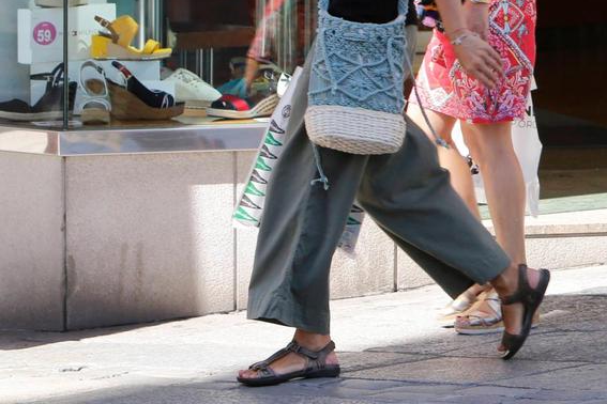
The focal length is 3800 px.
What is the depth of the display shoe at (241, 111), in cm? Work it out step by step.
Edge pixels: (206, 108), (275, 106)
Actual size across the line of sight ≈ 23.2 cm
Apparent size = √((275 - 206)² + (108 - 106)²) = 69 px
Depth = focal length × actual size / apparent size = 3800 × 23.2 / 69 = 1277.7 cm
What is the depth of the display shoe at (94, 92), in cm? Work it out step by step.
Edge pixels: (92, 60), (92, 125)
Actual size across the line of sight ≈ 21.2 cm
Apparent size = 125 - 60 = 65 px
Depth = focal length × actual size / apparent size = 3800 × 21.2 / 65 = 1239.4 cm
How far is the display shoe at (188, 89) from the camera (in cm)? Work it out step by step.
Edge pixels: (166, 75), (210, 107)
Actual size across the line of sight ≈ 18.1 cm
Apparent size = √((210 - 166)² + (107 - 75)²) = 54 px
Depth = focal length × actual size / apparent size = 3800 × 18.1 / 54 = 1273.7 cm
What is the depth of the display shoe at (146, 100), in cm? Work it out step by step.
Edge pixels: (110, 103), (184, 104)
Actual size across the line of sight ≈ 24.0 cm
Apparent size = √((184 - 110)² + (104 - 103)²) = 74 px
Depth = focal length × actual size / apparent size = 3800 × 24.0 / 74 = 1232.4 cm
